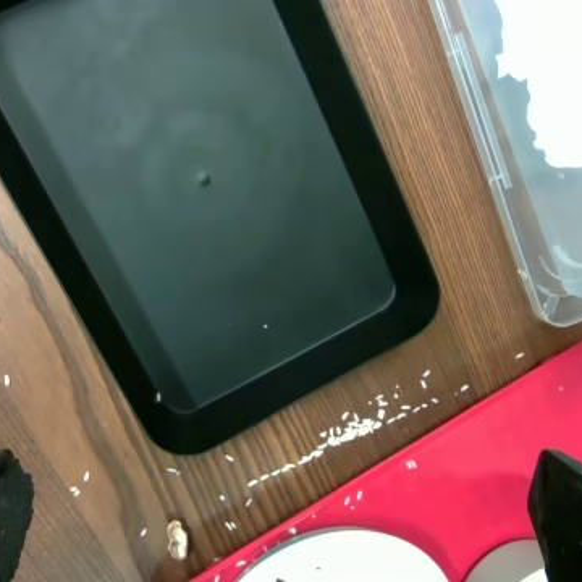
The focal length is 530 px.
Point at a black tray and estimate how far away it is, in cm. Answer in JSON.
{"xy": [167, 113], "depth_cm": 30.2}
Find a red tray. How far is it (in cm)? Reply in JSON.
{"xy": [443, 498], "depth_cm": 37.4}
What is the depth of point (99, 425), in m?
0.318
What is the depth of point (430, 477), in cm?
36.9
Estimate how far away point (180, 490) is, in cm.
33.4
